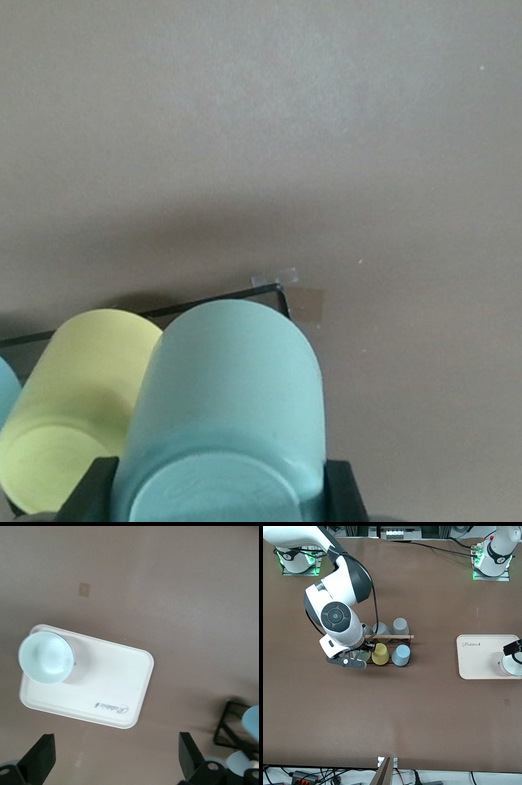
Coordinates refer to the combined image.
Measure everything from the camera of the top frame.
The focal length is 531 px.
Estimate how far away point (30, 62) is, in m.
0.311
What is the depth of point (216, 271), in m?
0.348
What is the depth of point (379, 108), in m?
0.323
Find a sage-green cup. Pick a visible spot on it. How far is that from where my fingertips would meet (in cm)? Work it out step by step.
Where the fingertips would meet: pixel (225, 485), depth ≈ 16.4 cm
Sage-green cup: pixel (220, 466), depth ≈ 13.3 cm
Forward = object depth − fingertip depth = 13.3 − 16.4 = -3.1 cm
Right of the fingertips ≈ 0.1 cm
Down from the fingertips ≈ -1.6 cm
Total distance = √(forward² + right² + down²) = √((-3.1)² + 0.1² + (-1.6)²) = 3.5 cm
